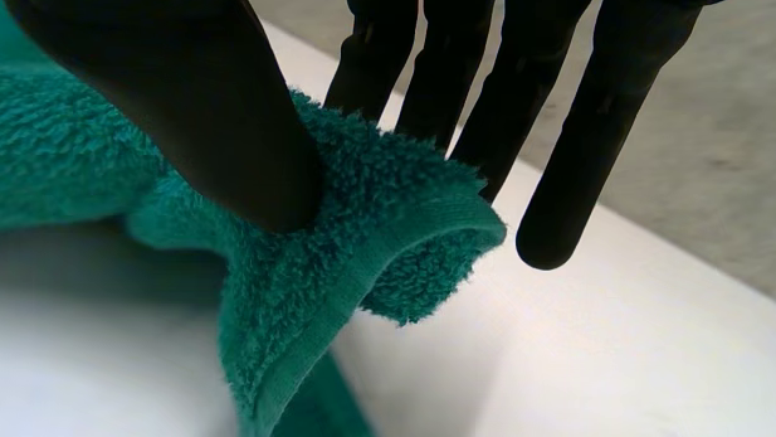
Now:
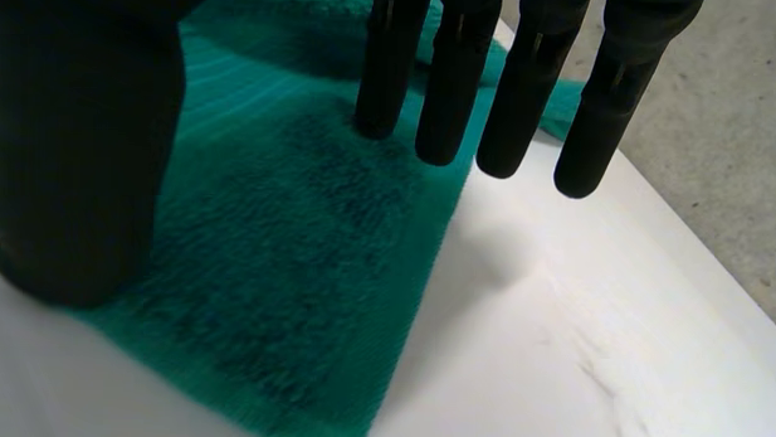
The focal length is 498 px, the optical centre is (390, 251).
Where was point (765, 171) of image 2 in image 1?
[699, 182]
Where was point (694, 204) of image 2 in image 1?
[658, 219]
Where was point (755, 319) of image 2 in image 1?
[736, 295]
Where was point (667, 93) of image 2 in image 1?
hidden
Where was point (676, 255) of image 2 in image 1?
[666, 279]
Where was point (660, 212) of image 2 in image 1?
[638, 241]
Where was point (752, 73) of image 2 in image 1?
[662, 117]
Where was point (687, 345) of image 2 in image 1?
[709, 369]
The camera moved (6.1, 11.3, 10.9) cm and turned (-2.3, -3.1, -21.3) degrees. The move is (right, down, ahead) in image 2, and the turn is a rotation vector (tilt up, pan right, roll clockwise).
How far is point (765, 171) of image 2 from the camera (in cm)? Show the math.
Same point in image 1: (699, 182)
Lens distortion: small
With the camera's turn undone = (699, 182) rotated by (2.3, 3.1, 21.3) degrees = (746, 286)
Parallax in y = 286 - 171 = 115 px
Pixels from centre = 286 - 251 = 35 px
Depth = (focal length * move down - pixels from centre * move ahead) / parallax = (498 * 11.3 - 35 * 10.9) / 115 = (5627.4 - 381.5) / 115 = 5245.9 / 115 = 45.6 cm
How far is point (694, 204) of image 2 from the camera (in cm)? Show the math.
Same point in image 1: (658, 219)
Lens distortion: small
With the camera's turn undone = (658, 219) rotated by (2.3, 3.1, 21.3) degrees = (690, 306)
Parallax in y = 306 - 204 = 102 px
Pixels from centre = 306 - 251 = 55 px
Depth = (focal length * move down - pixels from centre * move ahead) / parallax = (498 * 11.3 - 55 * 10.9) / 102 = (5627.4 - 599.5) / 102 = 5027.9 / 102 = 49.3 cm
